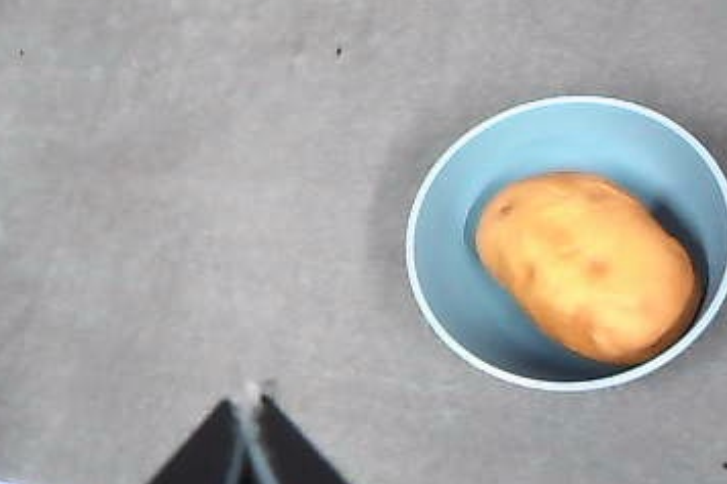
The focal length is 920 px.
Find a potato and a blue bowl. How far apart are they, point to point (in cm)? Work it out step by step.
Potato: at (570, 244), depth ≈ 34.8 cm
Blue bowl: at (611, 137), depth ≈ 38.0 cm
Difference in the image plane ≈ 5.1 cm
Depth difference = 38.0 - 34.8 = 3.2 cm
Distance = √(difference in the image plane² + depth difference²) = √(5.1² + 3.2²) = 6.0 cm
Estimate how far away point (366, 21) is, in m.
0.494
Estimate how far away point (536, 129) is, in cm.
38.9
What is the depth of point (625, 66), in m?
0.430
